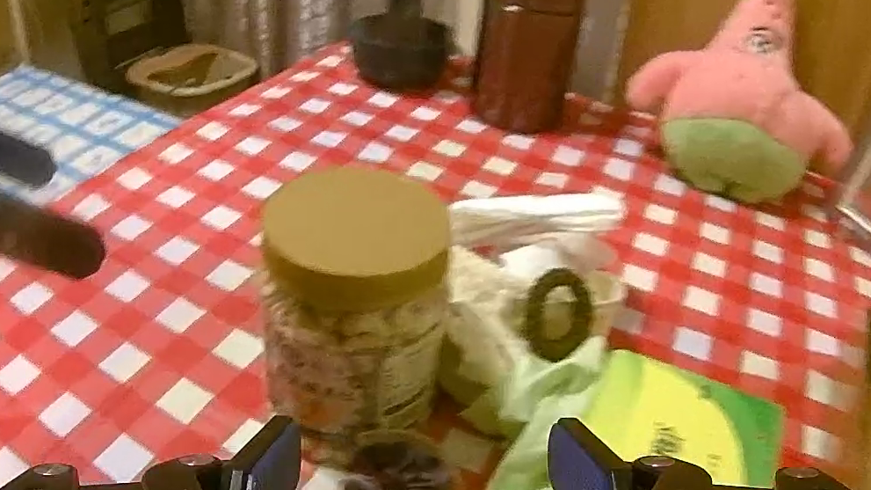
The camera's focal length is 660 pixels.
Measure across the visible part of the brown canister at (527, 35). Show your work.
Actual span ≈ 10.1 cm
Edge pixels: (482, 28), (577, 43)
Apparent span = √((577 - 482)² + (43 - 28)²) = 96 px
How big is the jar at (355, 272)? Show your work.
Actual span ≈ 14.4 cm
Edge pixels: (355, 166), (355, 441)
Apparent span = 441 - 166 = 275 px
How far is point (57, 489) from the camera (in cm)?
7.5
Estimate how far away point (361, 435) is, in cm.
33.8
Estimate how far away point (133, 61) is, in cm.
217.1
